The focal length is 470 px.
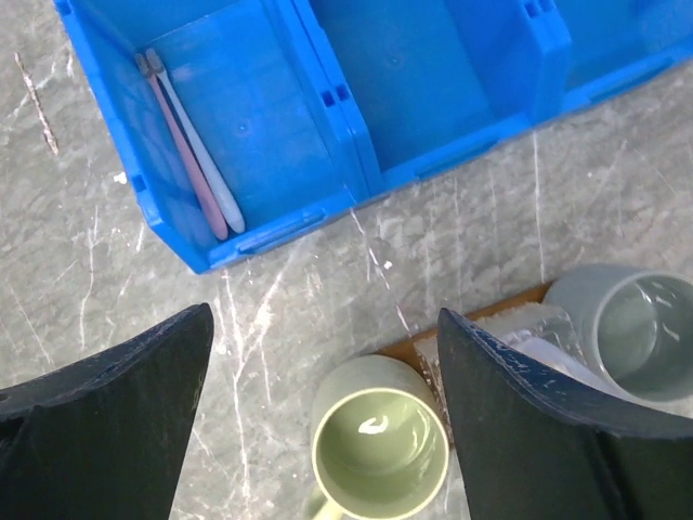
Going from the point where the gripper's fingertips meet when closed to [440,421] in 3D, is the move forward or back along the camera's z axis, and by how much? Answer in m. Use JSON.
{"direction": "forward", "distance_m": 0.163}

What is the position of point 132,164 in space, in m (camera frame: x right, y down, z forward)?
(-0.146, -0.066, 0.318)

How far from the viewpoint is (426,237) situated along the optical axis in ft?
1.400

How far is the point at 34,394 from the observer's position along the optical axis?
78mm

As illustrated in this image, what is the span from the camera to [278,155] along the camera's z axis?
1.401 ft

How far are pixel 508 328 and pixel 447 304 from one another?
101mm

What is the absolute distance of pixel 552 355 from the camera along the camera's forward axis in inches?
10.84

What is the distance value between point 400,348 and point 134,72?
329 millimetres

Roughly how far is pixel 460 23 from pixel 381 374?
12.24 inches

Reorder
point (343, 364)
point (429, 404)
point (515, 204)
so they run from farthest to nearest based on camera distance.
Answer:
1. point (515, 204)
2. point (343, 364)
3. point (429, 404)

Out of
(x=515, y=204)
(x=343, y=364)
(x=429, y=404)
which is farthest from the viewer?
(x=515, y=204)

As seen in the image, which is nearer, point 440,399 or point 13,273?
point 440,399

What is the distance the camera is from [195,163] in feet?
1.386

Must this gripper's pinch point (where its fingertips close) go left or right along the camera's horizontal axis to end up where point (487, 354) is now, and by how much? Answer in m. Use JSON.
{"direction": "right", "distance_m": 0.038}

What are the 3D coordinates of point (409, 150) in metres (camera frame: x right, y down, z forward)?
(0.058, -0.100, 0.427)

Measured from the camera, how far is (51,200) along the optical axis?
0.431m

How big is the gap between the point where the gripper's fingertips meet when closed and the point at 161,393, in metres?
0.056

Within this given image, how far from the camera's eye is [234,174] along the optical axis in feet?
1.400

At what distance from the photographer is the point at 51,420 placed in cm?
6.7

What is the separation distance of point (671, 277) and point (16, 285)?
21.21 inches

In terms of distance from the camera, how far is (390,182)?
14.69 inches

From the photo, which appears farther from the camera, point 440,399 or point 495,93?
point 495,93

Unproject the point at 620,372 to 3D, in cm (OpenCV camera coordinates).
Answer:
(22.1, 9.0, 37.4)

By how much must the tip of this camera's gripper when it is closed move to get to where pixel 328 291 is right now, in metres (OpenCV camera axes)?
(-0.009, 0.011, 0.277)

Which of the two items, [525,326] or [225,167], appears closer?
[525,326]

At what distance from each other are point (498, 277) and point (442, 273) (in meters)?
0.051

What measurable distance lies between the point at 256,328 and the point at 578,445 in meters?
0.384
